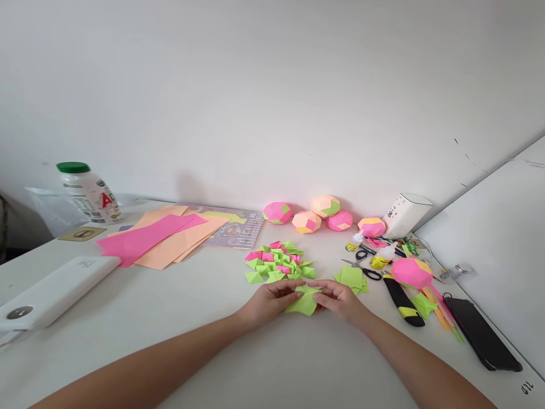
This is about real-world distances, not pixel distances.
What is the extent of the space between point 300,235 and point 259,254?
158 mm

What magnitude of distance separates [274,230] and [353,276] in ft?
0.95

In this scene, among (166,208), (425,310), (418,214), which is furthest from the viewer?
(166,208)

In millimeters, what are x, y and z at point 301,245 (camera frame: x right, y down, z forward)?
(84, 161, 525)

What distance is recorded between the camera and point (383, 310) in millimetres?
341

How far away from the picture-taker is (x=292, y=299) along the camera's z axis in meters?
0.33

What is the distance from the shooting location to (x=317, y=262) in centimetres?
46.8

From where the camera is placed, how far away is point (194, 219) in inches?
24.51

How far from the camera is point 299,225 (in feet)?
1.77

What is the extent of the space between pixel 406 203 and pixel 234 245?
52.2cm

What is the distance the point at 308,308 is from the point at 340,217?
0.33 metres

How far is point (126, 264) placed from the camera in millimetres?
473

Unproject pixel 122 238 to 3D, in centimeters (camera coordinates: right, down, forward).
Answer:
(-34.7, 11.1, 54.1)

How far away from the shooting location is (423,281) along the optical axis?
1.126 ft

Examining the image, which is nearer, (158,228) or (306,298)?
(306,298)

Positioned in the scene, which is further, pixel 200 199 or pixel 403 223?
pixel 200 199

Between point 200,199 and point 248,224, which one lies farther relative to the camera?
point 200,199

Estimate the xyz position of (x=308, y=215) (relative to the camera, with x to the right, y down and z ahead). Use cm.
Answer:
(10.8, 4.3, 53.6)

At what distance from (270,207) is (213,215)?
18.8cm

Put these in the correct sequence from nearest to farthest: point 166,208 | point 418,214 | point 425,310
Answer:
point 425,310
point 418,214
point 166,208

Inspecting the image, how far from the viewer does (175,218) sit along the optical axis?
2.029 ft

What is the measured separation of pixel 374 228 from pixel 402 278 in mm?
214

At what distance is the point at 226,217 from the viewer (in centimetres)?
64.0
